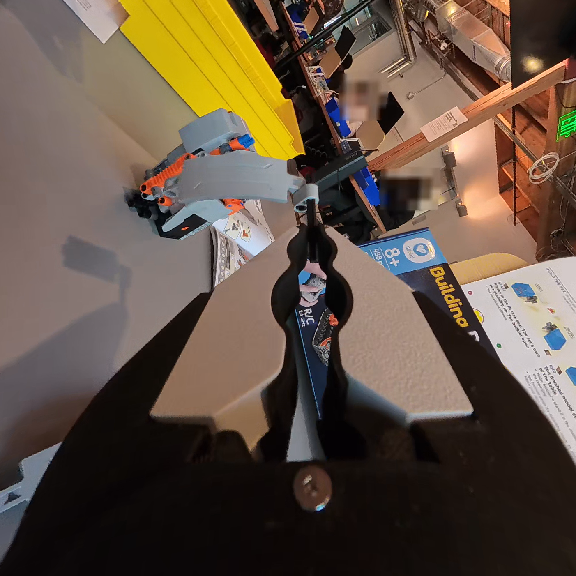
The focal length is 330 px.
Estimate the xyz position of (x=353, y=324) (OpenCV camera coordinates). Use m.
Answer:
(0.017, 0.008, 0.085)

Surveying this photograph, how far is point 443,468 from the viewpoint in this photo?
0.054m

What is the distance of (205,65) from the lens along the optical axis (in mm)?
427

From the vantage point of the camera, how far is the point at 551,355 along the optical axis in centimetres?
42.9

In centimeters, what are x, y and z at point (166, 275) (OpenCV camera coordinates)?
(-10.3, -1.5, 30.2)

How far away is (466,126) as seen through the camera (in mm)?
3241

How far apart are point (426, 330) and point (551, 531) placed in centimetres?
4.2

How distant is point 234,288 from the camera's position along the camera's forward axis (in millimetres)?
100

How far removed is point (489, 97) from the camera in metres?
3.097

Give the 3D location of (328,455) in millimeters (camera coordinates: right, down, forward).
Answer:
(49, 181, 385)

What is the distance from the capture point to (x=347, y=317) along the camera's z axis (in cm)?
8.7

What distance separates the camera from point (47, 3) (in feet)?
1.011

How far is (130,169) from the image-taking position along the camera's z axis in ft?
1.036

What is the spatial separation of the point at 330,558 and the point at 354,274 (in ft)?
0.228

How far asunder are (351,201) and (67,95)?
8.165ft
